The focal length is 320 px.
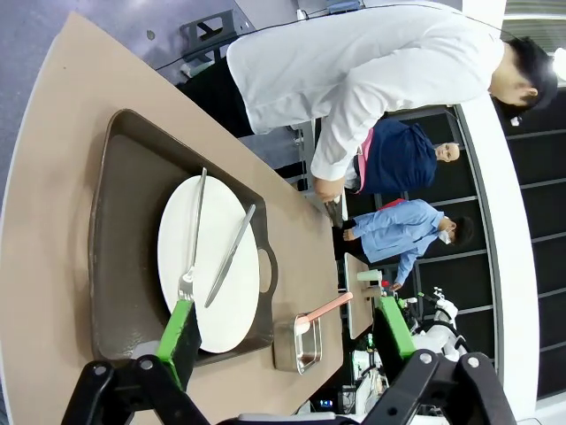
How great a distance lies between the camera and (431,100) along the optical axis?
66.2cm

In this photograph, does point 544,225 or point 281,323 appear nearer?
point 281,323

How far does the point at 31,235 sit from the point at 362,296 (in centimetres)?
243.2

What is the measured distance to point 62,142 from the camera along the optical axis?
257 millimetres

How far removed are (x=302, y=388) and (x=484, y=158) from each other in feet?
14.209

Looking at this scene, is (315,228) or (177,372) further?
(315,228)

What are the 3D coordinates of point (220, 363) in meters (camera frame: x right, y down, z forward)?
(-0.094, 0.222, 0.448)

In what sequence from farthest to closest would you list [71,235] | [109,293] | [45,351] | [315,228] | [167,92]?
[315,228], [167,92], [109,293], [71,235], [45,351]

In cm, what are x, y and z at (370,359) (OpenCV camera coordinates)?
(60.9, 98.8, 202.7)

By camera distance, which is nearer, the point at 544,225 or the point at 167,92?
the point at 167,92

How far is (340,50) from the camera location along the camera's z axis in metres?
0.672

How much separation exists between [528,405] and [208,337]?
5146mm

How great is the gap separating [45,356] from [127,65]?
35.0cm

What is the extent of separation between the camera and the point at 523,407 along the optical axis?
304.1 cm

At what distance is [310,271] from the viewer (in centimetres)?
94.9

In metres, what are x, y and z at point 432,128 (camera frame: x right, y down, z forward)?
(2.208, -1.309, 4.267)

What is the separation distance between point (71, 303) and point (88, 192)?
0.369 feet

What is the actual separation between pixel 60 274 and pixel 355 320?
2109mm

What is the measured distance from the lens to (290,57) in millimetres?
715

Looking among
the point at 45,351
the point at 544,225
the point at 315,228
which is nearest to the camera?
the point at 45,351

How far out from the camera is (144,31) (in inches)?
60.25

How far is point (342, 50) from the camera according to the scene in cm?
67.1

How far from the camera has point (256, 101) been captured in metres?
0.800
